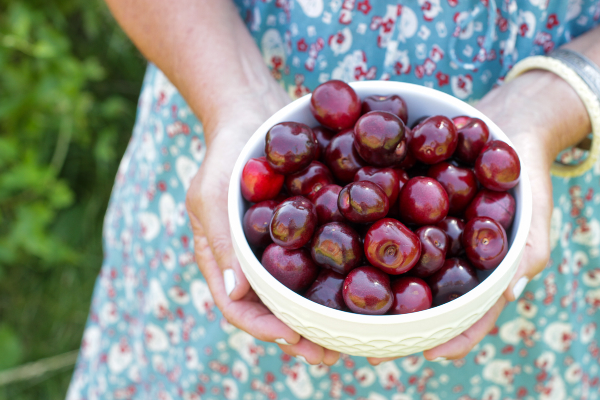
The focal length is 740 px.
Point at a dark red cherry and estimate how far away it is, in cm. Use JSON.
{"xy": [290, 266], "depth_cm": 35.0}
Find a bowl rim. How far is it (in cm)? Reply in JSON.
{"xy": [364, 318], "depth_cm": 33.2}
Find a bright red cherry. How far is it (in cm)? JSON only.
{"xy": [392, 246], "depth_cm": 33.6}
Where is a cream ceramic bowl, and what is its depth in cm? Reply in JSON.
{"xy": [377, 326], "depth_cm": 33.4}
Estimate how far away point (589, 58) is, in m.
0.435
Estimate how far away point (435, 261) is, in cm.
35.0
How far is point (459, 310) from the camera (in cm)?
33.7
